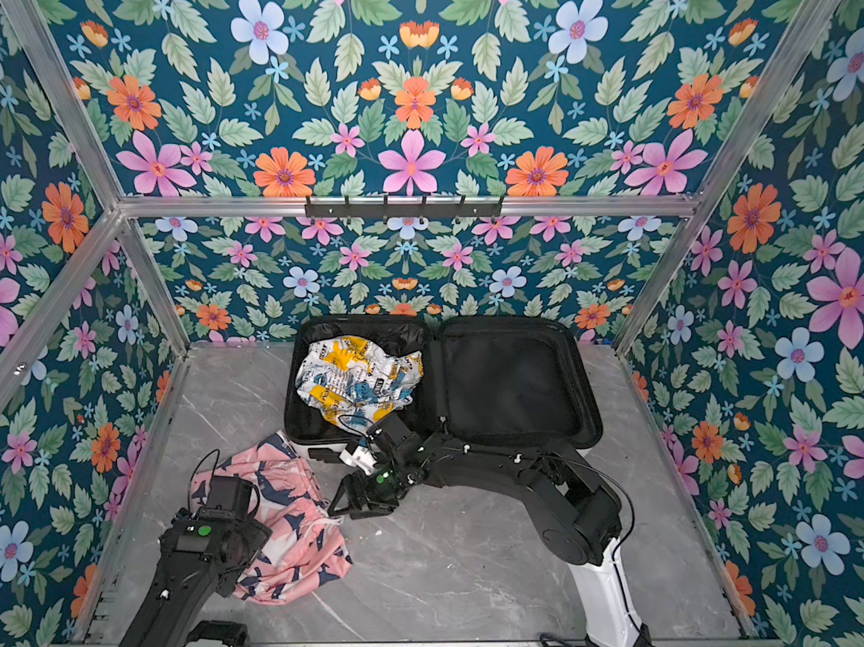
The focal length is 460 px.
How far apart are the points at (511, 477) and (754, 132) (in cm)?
79.5
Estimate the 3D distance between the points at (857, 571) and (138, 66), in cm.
135.0
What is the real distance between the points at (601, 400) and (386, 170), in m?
0.725
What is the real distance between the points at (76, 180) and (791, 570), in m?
1.427
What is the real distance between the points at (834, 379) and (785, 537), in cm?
28.3
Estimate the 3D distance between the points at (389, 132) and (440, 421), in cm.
55.7
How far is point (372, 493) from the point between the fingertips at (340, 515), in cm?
10.4
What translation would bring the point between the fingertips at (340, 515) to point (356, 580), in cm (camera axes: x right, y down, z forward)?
3.2, 11.0, -3.6
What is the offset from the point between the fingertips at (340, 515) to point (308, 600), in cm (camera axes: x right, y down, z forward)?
-5.1, 12.8, -7.7
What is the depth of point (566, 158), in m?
0.886
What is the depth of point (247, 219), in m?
0.985
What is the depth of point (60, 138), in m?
0.809
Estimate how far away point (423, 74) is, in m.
0.773
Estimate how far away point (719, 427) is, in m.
0.926
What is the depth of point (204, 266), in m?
1.074
